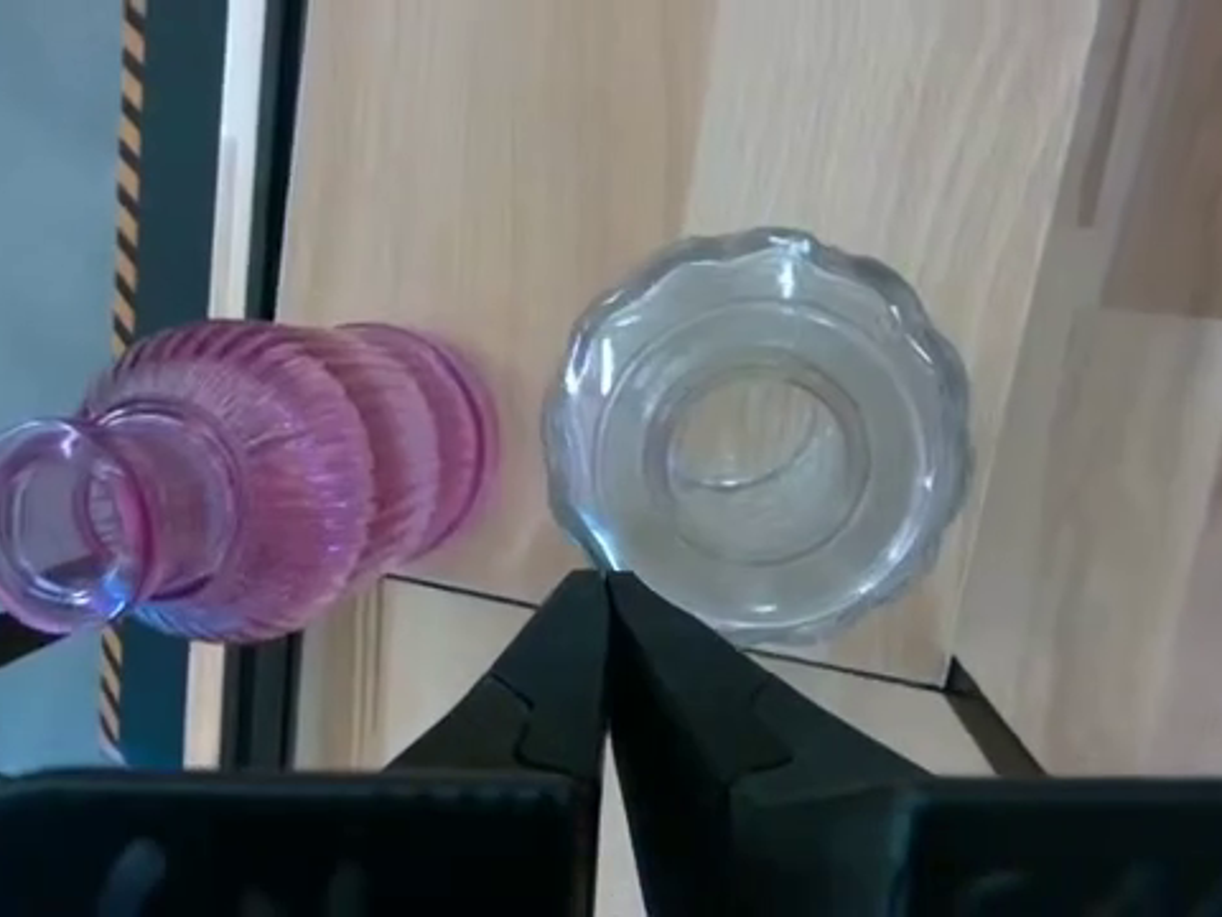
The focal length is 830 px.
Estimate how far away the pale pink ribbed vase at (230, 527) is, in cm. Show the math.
Physical span ~ 5.5 cm
Opposite edges: (228, 640), (235, 322)
Span in pixels = sqrt((235 - 228)**2 + (640 - 322)**2) = 318 px
Depth = focal length * physical span / span in pixels = 830 * 5.5 / 318 = 14.4 cm
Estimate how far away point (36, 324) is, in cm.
126.7
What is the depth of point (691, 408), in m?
0.15
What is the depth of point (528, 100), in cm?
21.4
